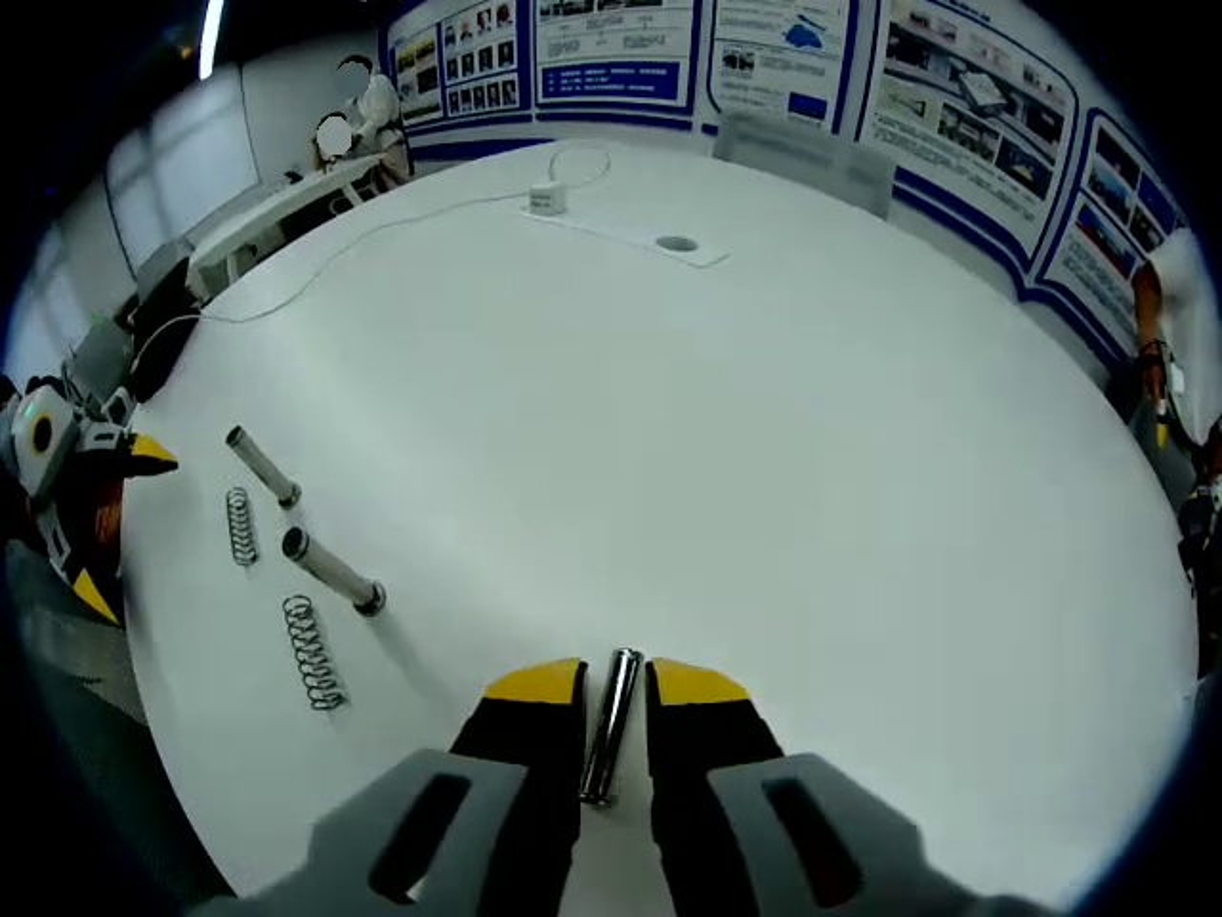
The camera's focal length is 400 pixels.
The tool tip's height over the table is 2.0 centimeters.
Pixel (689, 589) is 0.0 centimeters above the table.
